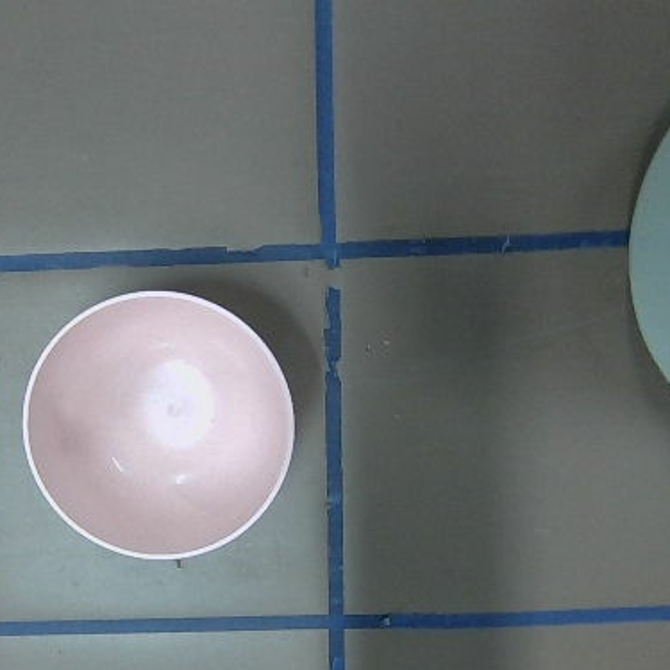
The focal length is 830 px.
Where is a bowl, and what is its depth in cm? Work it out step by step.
Location: (156, 401)
Opposite edges: (24, 425), (293, 425)
Size in pixels = 293 - 24 = 269 px
True size: about 15.4 cm
Depth = focal length * true size / size in pixels = 830 * 15.4 / 269 = 47.5 cm
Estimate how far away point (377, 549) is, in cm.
53.0
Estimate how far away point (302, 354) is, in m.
0.511
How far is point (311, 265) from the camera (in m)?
0.502
